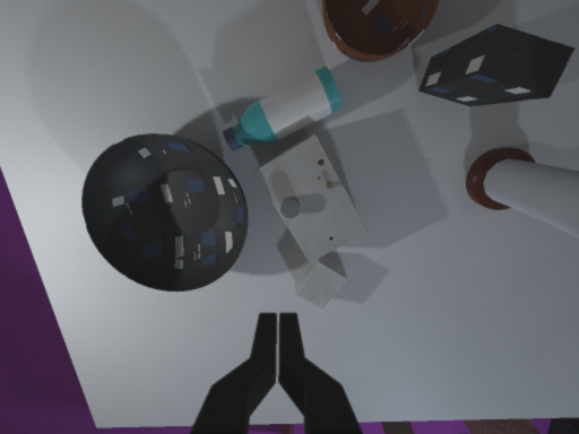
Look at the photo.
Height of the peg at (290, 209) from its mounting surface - 17 millimeters
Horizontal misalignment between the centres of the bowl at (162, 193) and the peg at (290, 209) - 165 millimeters
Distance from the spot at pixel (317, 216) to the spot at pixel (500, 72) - 240 millimeters
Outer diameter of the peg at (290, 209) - 25 millimeters
